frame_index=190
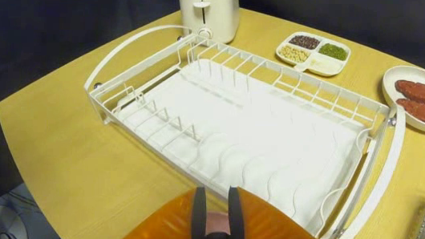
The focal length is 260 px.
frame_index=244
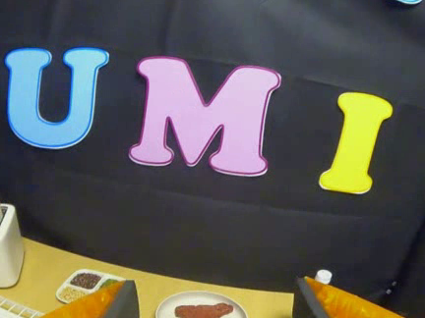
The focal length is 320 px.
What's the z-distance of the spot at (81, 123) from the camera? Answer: approximately 81.0 centimeters
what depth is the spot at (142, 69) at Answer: approximately 77.4 centimeters
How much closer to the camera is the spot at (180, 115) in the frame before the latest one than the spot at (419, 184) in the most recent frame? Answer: 40.7 centimeters
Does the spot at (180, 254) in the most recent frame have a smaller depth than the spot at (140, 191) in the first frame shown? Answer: no
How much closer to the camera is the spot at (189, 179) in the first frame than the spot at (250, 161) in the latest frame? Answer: 47.5 centimeters
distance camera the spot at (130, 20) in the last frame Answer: approximately 74.7 centimeters
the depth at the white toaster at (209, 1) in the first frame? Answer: approximately 48.9 centimeters
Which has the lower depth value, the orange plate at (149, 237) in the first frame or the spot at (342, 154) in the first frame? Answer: the orange plate at (149, 237) in the first frame
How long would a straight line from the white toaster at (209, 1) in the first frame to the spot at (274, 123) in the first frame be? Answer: approximately 31.4 centimeters
